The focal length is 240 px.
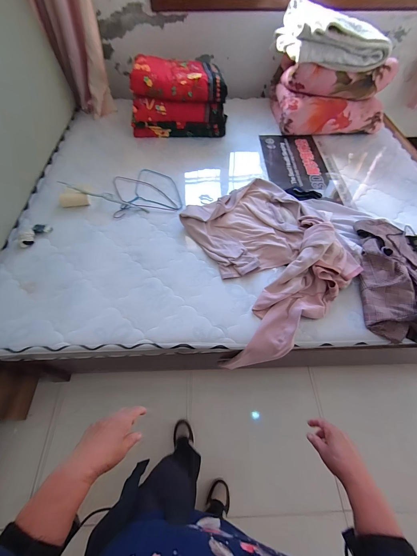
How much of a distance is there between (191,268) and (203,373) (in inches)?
21.49

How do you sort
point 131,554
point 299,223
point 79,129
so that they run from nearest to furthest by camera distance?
point 131,554, point 299,223, point 79,129

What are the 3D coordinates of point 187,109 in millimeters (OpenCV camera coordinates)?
(-116, -911, 1315)

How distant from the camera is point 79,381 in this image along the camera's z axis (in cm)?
114.0

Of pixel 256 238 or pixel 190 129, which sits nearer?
pixel 256 238

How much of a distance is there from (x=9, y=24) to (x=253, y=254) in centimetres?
154.7

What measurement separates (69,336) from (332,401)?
158.1 cm

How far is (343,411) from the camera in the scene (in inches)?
59.38

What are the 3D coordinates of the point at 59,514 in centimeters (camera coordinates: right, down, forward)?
(-16.9, 26.9, 27.7)

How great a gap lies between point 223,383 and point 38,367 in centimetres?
81.0

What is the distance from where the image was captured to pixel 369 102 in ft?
4.111

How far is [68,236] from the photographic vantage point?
3.363 ft

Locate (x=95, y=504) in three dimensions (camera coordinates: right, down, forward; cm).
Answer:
(-34.4, 68.9, 74.1)

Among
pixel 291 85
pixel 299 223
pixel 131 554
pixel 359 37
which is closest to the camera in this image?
pixel 131 554

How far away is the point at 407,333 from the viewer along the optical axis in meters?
0.784

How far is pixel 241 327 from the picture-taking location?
804mm

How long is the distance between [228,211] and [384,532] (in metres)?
0.980

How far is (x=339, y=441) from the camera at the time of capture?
0.417m

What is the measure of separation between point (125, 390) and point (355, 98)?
1847 mm

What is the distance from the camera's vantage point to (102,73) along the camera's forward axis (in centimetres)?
140.4

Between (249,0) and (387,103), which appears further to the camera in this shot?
(387,103)

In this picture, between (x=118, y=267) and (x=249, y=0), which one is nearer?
(x=118, y=267)

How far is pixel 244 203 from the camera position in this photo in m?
1.060
